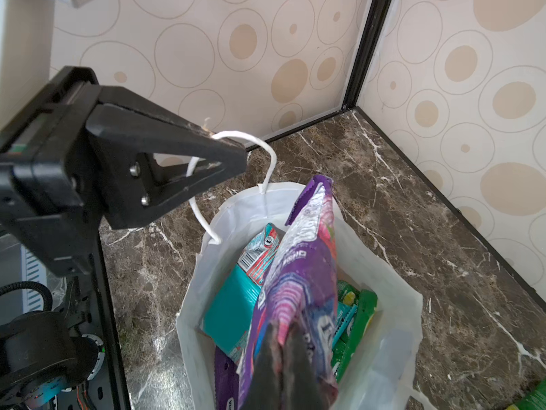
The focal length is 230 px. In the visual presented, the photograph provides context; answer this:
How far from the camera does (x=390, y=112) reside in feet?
1.98

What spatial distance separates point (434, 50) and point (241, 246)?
53.7cm

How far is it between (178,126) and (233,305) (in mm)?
179

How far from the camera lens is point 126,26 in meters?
0.35

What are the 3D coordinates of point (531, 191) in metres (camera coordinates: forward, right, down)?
(0.401, 0.478, -0.023)

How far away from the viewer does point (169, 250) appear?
0.47 metres

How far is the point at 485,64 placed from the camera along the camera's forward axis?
391 millimetres

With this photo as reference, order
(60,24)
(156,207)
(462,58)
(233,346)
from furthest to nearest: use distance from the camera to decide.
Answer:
(462,58) > (60,24) > (233,346) > (156,207)

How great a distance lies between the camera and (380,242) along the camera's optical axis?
0.48 m

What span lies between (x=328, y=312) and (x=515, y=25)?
0.53 meters

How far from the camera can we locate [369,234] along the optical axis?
0.48m

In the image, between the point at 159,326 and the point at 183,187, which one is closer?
the point at 183,187

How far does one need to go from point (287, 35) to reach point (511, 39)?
0.38 metres

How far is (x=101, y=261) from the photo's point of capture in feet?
1.52

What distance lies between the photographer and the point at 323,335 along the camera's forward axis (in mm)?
90

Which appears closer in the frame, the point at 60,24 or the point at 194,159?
the point at 194,159

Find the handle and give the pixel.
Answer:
(248,137)

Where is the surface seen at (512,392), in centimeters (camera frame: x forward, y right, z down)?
(36.0, 39.3, 28.8)

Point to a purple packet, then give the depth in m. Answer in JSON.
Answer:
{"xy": [305, 255], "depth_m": 0.105}
